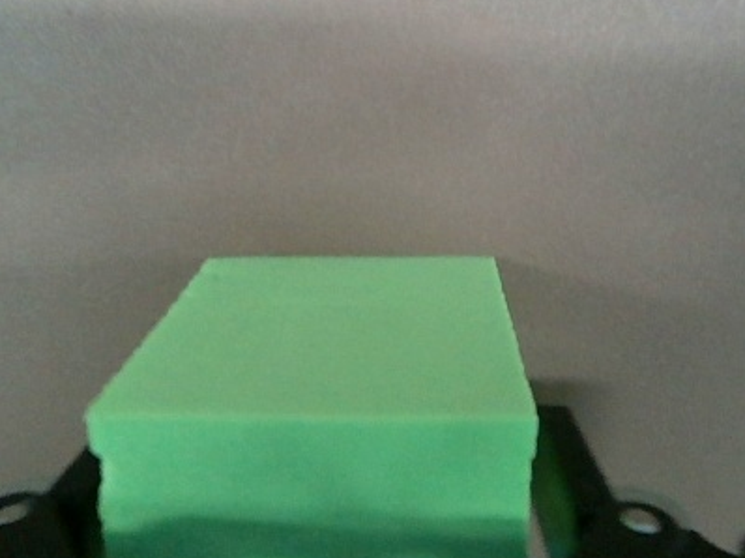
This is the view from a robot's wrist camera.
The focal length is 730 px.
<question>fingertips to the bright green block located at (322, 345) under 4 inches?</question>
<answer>yes</answer>
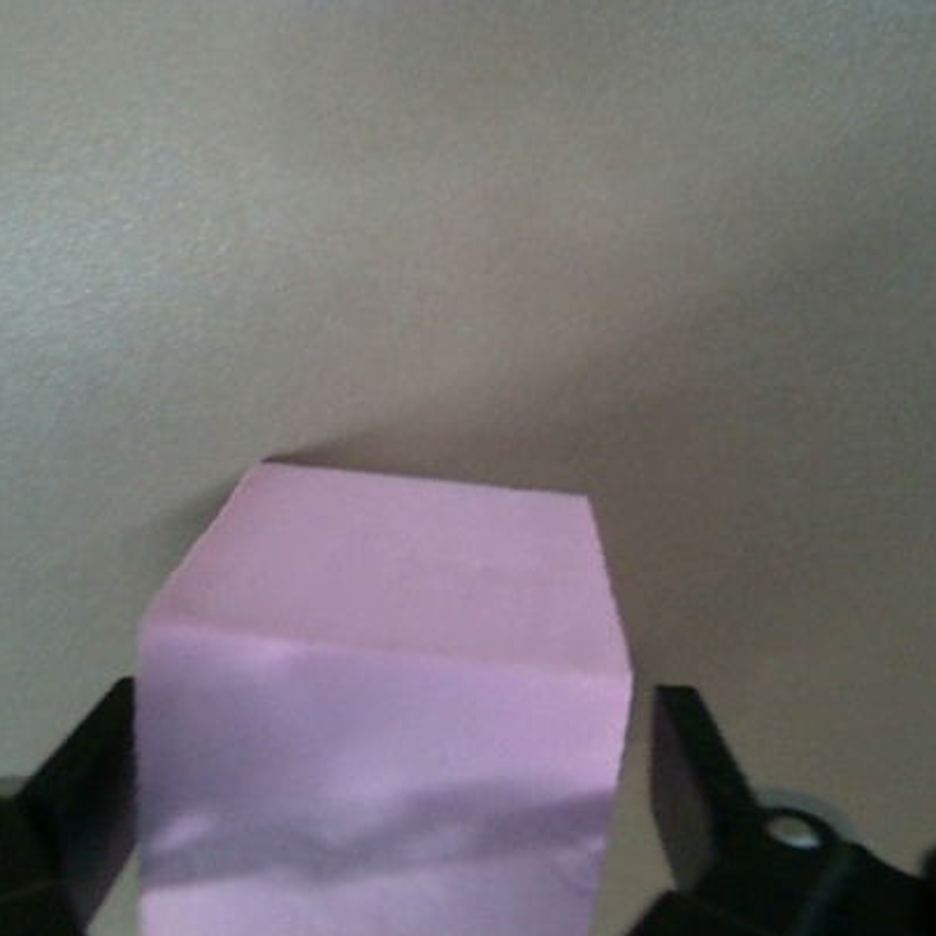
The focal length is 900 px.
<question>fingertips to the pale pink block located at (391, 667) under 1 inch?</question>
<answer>no</answer>
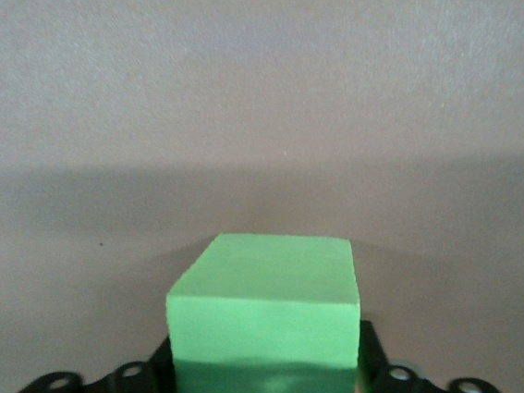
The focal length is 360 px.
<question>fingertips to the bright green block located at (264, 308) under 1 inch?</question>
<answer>no</answer>
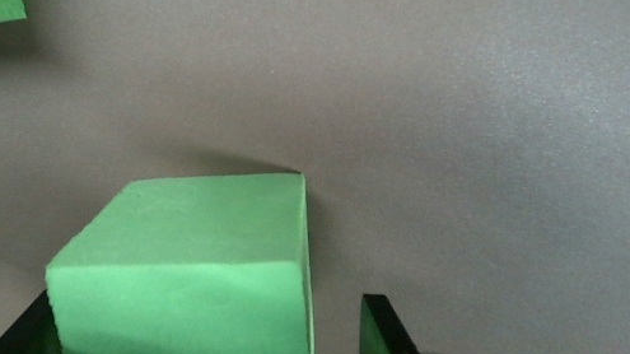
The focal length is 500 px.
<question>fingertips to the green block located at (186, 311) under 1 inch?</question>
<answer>no</answer>
